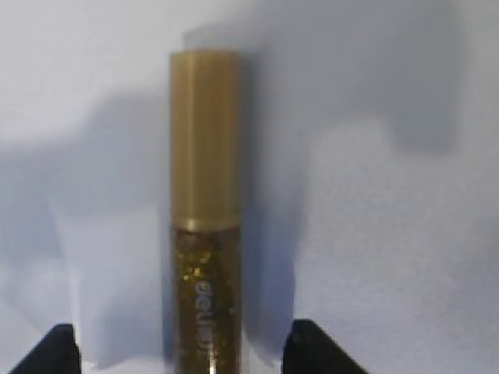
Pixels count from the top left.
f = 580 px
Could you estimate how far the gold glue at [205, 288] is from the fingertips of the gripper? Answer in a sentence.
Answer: The Euclidean distance from the gripper fingertips to the gold glue at [205, 288] is 0.6 inches.
